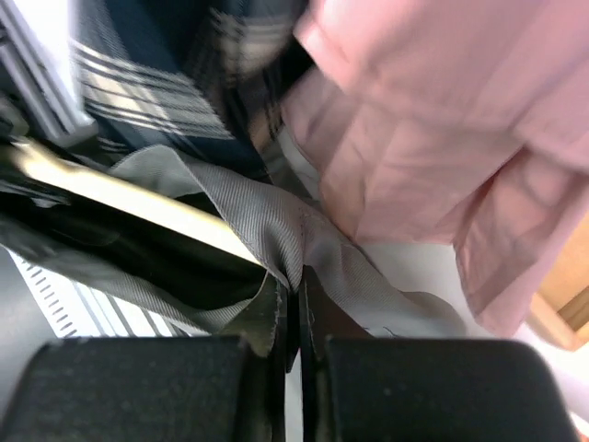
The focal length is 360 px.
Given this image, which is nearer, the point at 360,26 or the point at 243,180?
the point at 360,26

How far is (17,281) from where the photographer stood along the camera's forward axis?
451 mm

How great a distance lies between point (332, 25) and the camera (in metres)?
0.066

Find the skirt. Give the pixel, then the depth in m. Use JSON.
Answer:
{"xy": [276, 221], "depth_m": 0.131}

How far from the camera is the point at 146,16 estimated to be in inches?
3.64

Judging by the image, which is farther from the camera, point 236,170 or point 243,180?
point 236,170

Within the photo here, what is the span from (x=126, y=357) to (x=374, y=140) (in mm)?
122

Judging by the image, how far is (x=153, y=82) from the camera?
118mm

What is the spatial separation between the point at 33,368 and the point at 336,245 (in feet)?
0.443

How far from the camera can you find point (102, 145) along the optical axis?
0.181 m

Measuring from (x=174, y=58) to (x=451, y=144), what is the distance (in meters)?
0.089

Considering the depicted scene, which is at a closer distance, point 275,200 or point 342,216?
point 275,200

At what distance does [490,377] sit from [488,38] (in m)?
0.059

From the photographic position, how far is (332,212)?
0.194 metres

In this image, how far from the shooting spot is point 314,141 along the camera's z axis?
19.1 cm

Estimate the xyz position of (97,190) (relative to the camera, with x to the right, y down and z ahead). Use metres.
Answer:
(-0.088, -0.015, 0.156)

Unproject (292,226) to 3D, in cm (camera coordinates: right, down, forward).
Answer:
(-0.2, 0.1, 13.4)

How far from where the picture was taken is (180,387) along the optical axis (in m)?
0.032

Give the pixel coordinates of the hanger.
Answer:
(120,198)
